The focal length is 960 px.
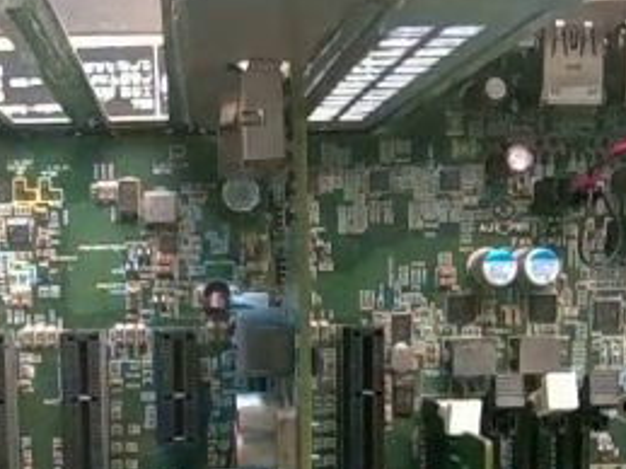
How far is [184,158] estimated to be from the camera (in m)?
0.212

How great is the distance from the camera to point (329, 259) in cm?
21.6

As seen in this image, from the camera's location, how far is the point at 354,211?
217mm

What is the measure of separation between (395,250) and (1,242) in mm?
88

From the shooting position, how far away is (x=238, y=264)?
0.698ft

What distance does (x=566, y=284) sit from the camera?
223 millimetres

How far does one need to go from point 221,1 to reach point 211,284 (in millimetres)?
107

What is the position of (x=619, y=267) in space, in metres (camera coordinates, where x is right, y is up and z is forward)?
(0.069, -0.008, 0.224)

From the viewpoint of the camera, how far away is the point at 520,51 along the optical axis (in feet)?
0.688

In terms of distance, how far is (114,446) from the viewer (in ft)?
0.681

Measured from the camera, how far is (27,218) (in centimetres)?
20.7

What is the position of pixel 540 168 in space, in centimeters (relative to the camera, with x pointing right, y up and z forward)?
(5.0, 1.4, 22.0)

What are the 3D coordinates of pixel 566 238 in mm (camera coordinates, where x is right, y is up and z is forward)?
(57, -1, 223)

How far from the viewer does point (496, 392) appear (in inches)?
8.01

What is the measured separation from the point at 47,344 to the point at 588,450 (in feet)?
0.410
